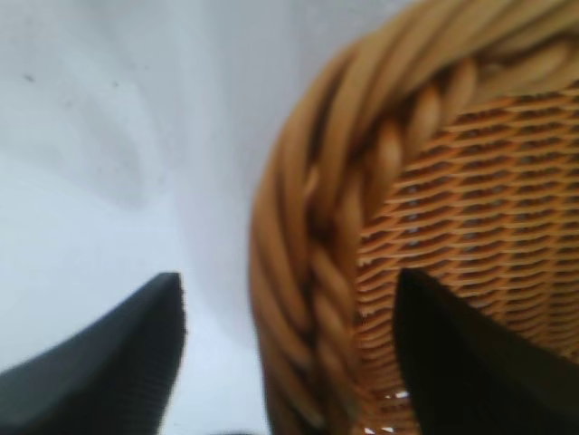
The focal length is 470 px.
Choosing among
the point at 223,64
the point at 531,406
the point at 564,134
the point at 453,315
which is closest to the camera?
the point at 531,406

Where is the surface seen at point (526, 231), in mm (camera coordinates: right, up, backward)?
(88, -10, -180)

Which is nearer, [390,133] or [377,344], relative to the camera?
[390,133]

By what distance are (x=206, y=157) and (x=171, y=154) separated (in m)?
0.011

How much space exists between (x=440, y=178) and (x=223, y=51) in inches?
3.32

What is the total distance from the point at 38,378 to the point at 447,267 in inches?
5.68

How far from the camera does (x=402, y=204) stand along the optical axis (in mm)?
164

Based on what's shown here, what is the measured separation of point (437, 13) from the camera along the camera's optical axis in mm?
149

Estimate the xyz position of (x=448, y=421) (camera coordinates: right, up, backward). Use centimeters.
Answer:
(3.0, -4.2, -9.1)

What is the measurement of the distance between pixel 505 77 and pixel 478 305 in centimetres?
8.8

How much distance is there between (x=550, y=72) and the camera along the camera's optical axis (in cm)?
15.9

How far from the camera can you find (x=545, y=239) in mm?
184

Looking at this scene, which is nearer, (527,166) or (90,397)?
(90,397)

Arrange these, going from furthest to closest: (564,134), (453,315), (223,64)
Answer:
(564,134)
(223,64)
(453,315)

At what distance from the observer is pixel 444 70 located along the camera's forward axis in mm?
152

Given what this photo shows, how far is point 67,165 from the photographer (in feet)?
0.462

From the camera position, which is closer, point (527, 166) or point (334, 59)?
point (334, 59)

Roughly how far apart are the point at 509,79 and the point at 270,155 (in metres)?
0.084

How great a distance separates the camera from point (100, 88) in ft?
0.444

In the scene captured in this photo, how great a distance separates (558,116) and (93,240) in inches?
6.46

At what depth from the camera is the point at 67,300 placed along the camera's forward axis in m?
0.157

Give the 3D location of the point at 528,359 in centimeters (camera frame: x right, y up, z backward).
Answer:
(3.7, -2.5, -7.5)

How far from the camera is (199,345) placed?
0.176 m
